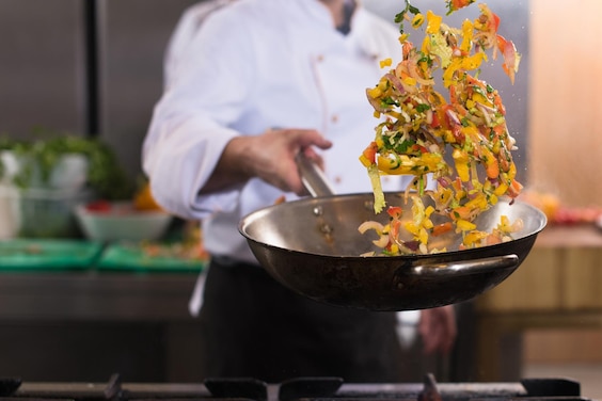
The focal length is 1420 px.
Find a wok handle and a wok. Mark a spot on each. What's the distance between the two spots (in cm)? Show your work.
Wok handle: at (461, 267), depth: about 161.6 cm
Wok: at (378, 282), depth: about 166.2 cm
Gap in the image plane: about 9.5 cm
Depth gap = 166.2 - 161.6 = 4.6 cm
Total distance = sqrt(gap in the image plane^2 + depth gap^2) = sqrt(9.5^2 + 4.6^2) = 10.6 cm
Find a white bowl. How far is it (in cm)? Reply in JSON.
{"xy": [122, 223], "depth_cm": 328.4}
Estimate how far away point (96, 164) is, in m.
3.389
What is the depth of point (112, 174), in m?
3.454
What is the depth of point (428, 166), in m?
1.721
